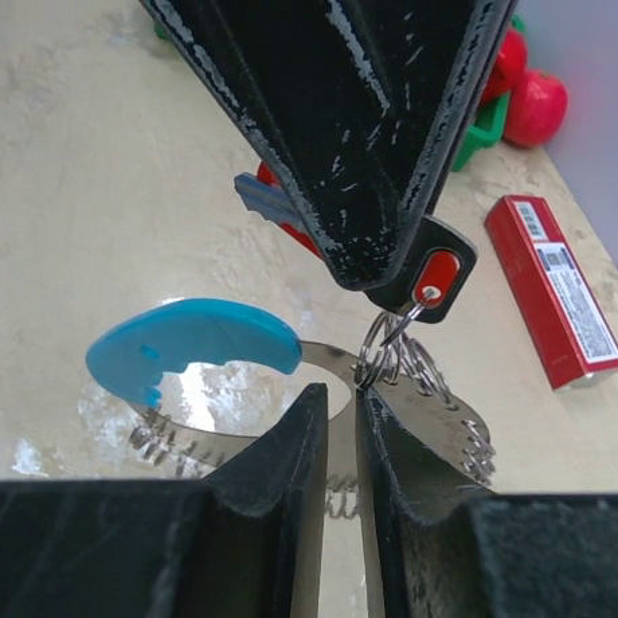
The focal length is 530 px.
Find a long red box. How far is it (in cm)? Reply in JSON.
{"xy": [578, 348], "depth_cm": 43.9}
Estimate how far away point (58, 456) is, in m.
0.330
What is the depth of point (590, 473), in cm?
43.5
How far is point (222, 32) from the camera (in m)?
0.082
